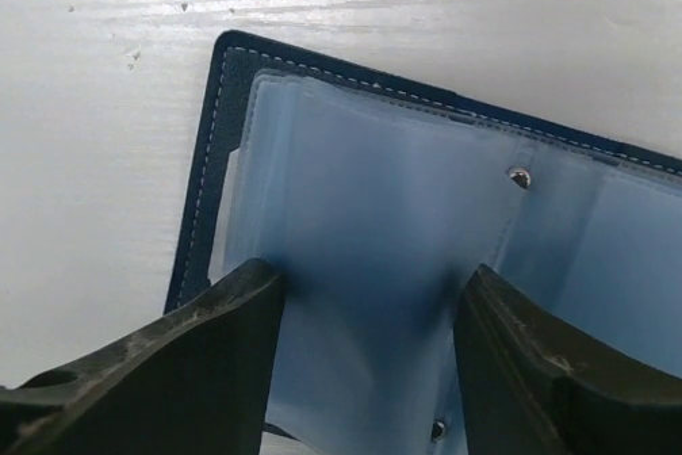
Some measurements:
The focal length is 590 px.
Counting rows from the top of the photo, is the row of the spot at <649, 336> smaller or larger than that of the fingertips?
larger
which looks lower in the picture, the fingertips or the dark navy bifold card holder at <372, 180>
the fingertips
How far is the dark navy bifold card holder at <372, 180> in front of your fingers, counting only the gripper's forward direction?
0.007 m
